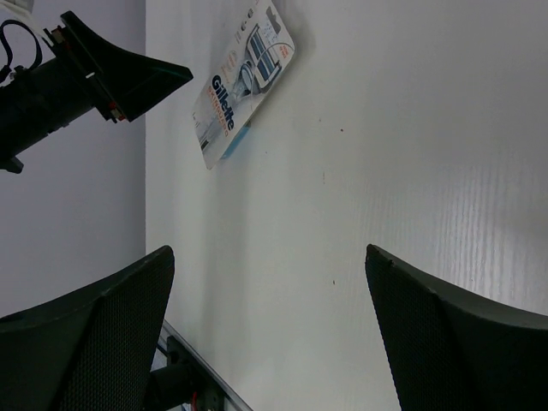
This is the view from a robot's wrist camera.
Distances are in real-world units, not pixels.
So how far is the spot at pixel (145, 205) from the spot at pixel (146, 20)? 39.4 centimetres
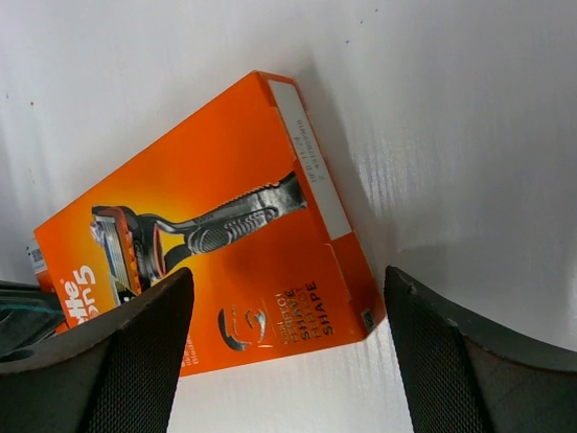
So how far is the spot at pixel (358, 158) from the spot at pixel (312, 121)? 2.4 centimetres
